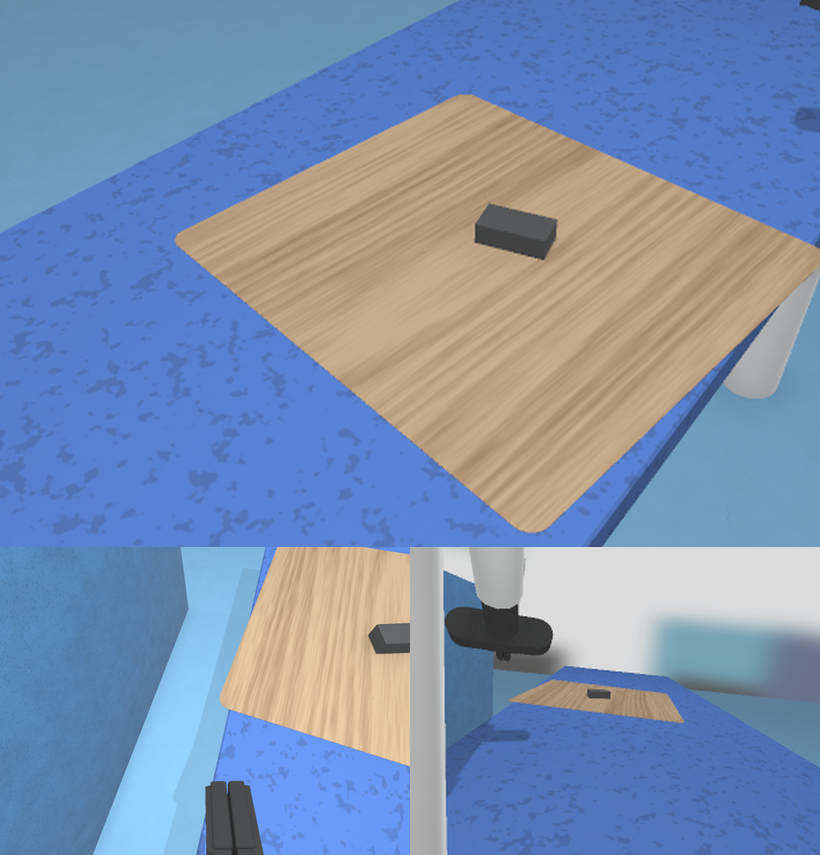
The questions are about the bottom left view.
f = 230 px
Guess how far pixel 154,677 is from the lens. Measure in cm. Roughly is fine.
Roughly 92 centimeters.
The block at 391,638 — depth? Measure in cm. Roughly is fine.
It's about 26 centimeters away.
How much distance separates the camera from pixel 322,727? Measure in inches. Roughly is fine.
About 9 inches.
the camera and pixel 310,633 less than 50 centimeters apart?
Yes
